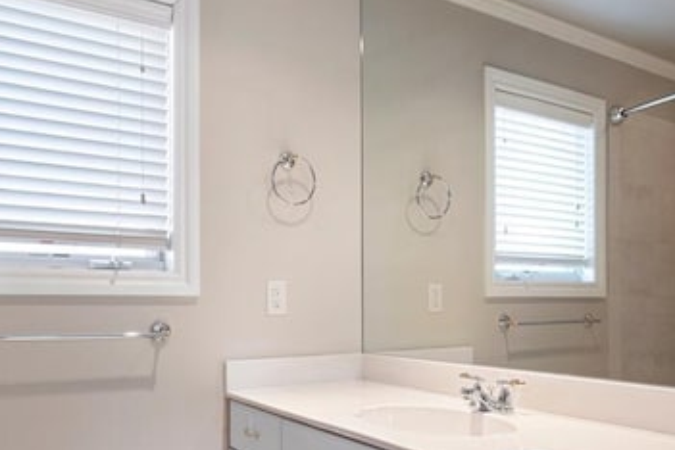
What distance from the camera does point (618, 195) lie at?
164 centimetres

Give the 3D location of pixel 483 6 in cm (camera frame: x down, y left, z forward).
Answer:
(-70, -48, 211)

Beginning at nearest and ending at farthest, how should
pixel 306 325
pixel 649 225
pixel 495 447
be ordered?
1. pixel 495 447
2. pixel 649 225
3. pixel 306 325

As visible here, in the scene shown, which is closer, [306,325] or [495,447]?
[495,447]

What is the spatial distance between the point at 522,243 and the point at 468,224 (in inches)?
8.6

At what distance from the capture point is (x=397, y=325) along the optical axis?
2.29 m

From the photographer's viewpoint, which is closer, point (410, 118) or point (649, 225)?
point (649, 225)

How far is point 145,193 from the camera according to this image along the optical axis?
200cm

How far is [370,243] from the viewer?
241cm

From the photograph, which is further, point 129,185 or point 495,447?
point 129,185

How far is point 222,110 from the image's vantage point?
2.15 meters

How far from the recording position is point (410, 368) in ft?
7.08

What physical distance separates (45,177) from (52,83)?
0.92 ft

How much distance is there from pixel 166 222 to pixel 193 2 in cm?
72

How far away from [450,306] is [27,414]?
135cm

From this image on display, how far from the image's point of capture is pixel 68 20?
1.94 meters

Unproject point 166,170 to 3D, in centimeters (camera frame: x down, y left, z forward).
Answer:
(-17, 55, 205)

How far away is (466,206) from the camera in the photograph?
2.09 metres

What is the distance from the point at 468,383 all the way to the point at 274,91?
1210mm

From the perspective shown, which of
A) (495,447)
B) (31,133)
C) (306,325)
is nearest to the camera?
(495,447)

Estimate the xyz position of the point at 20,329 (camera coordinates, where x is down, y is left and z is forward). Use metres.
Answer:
(0.30, 0.90, 1.75)

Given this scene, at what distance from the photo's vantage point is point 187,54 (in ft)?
6.87

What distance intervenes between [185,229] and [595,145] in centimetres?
125
